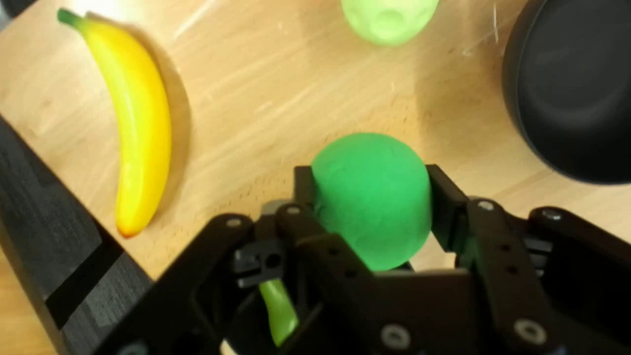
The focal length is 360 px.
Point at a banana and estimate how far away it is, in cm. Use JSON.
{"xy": [130, 72], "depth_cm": 26.7}
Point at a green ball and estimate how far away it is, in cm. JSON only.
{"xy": [373, 190], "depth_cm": 14.1}
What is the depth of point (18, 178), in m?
1.227
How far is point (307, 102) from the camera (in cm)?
29.7
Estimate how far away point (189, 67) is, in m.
0.296
